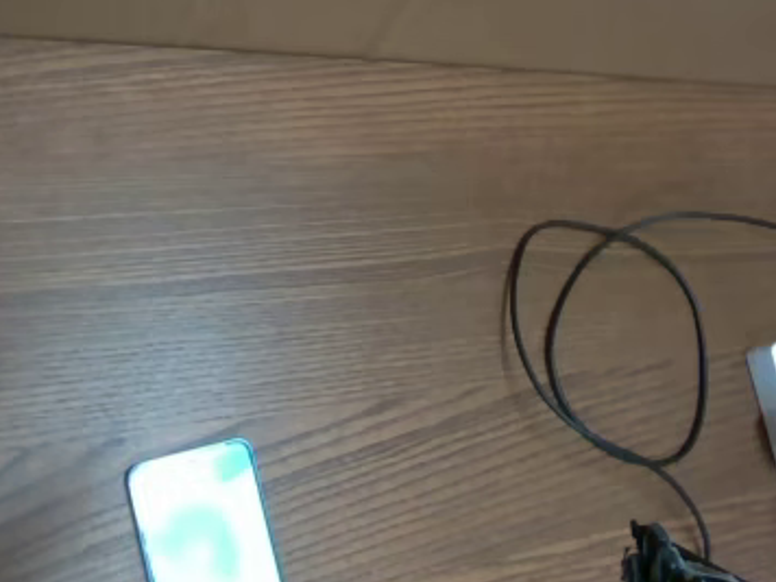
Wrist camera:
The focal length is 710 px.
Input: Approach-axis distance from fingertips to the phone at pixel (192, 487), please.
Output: It's 25.8 centimeters.
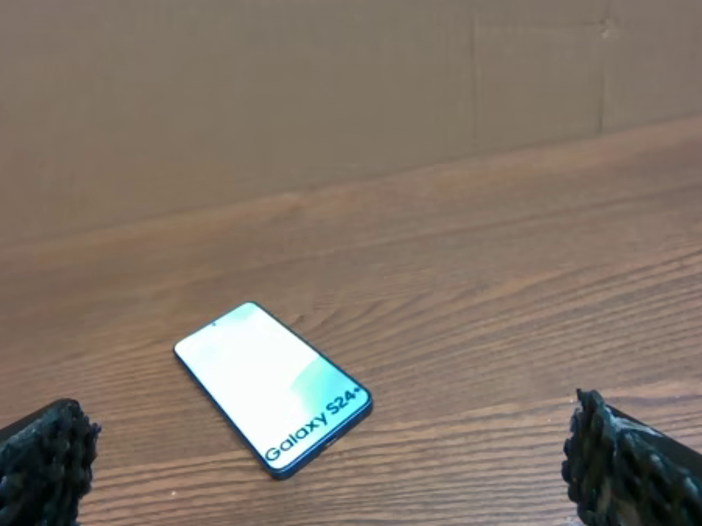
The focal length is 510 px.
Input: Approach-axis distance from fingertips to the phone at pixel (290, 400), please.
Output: It's 17.2 centimeters.
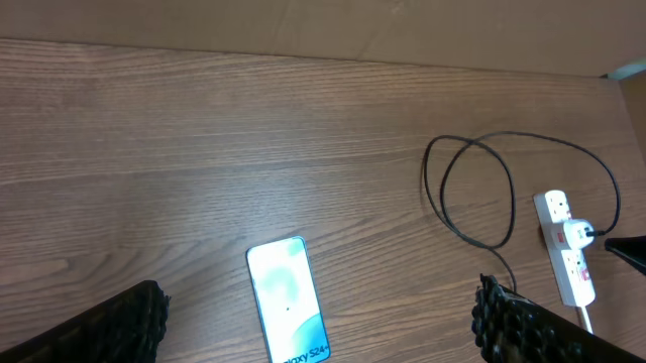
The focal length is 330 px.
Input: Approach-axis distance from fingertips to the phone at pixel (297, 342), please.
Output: It's 20.3 centimeters.
